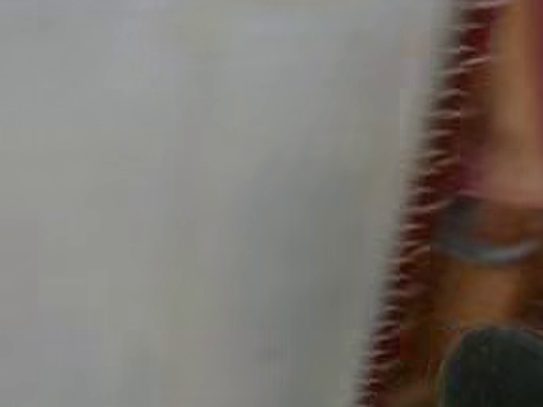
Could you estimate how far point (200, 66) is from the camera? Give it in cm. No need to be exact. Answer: 49 cm
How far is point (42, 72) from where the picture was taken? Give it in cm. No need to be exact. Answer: 41 cm
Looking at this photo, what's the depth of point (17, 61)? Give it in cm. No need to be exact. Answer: 39 cm
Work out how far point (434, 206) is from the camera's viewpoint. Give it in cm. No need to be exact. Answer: 81 cm
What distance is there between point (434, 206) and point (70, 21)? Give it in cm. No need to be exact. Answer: 49 cm
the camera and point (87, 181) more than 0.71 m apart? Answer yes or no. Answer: no
